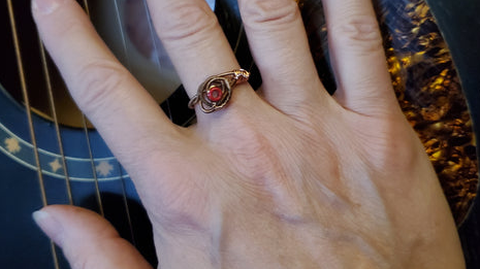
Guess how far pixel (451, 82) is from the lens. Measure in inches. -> 12.3 inches
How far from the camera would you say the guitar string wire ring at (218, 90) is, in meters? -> 0.286 meters
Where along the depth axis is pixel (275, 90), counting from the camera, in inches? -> 11.6 inches
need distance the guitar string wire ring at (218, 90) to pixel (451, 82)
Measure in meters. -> 0.086 meters
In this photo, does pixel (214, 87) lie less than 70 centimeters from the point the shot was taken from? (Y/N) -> Y
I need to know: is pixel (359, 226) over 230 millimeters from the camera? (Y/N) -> Y
